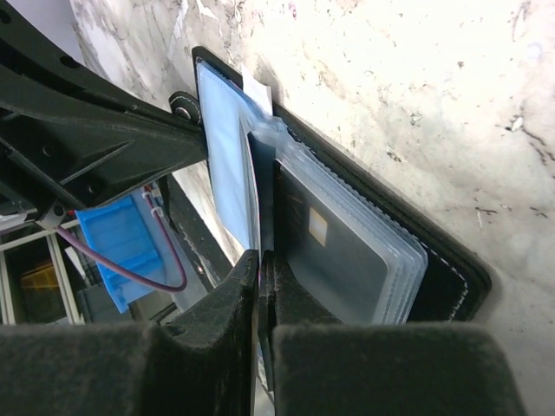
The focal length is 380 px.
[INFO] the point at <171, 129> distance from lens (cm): 19
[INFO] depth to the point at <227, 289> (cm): 10
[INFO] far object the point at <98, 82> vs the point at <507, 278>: point at <98, 82>
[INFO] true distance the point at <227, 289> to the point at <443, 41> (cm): 8
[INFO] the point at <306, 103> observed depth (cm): 12
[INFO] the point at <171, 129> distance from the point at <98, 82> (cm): 5
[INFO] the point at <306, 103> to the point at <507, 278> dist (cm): 7
